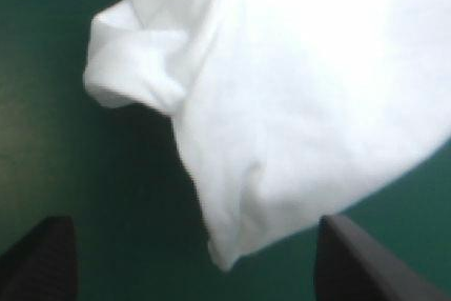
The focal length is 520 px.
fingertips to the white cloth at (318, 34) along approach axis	3.9 centimeters
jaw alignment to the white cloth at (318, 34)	right 3.2 centimeters and up 4.3 centimeters
